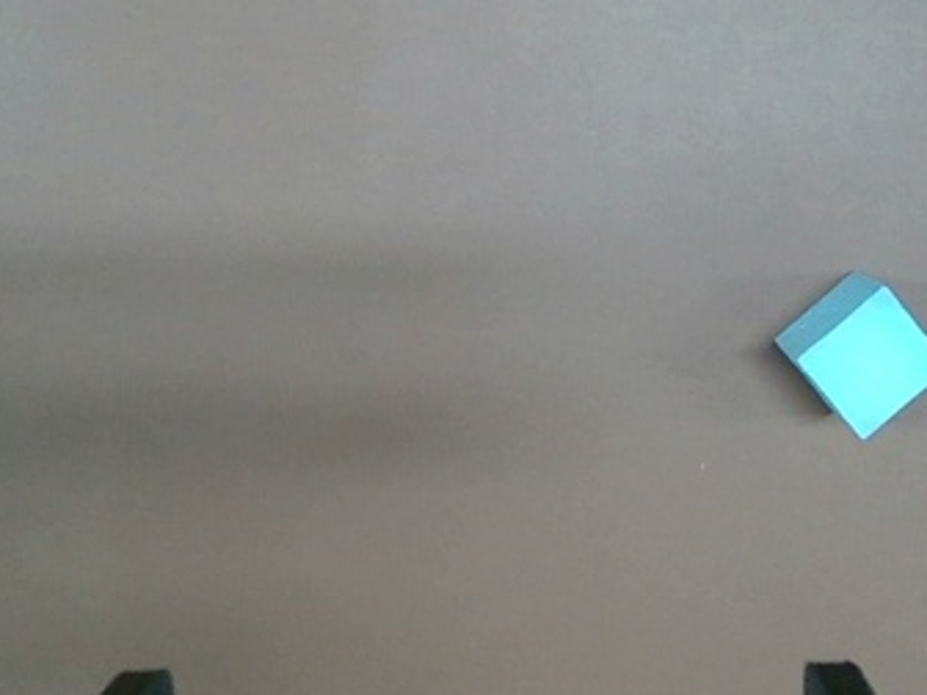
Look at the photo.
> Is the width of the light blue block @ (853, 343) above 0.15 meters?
no
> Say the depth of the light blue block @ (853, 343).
around 55.8 centimeters
